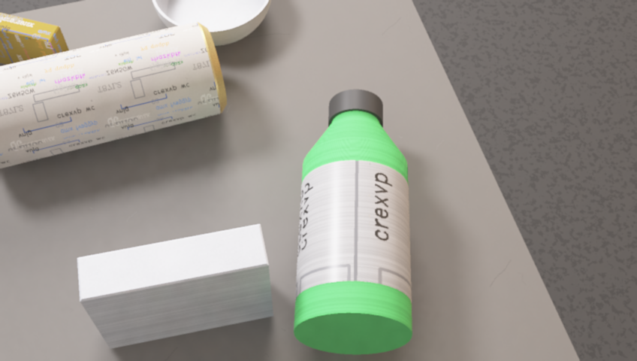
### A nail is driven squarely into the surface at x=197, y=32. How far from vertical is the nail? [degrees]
10

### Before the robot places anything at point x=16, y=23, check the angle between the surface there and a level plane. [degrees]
0

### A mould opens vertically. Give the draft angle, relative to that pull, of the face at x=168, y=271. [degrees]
90

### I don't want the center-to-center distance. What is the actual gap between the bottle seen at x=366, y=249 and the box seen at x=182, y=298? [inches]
0.5

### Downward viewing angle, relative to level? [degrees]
59

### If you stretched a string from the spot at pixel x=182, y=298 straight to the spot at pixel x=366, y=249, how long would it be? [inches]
3.4

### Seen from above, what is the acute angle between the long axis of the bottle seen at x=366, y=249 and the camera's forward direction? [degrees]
1

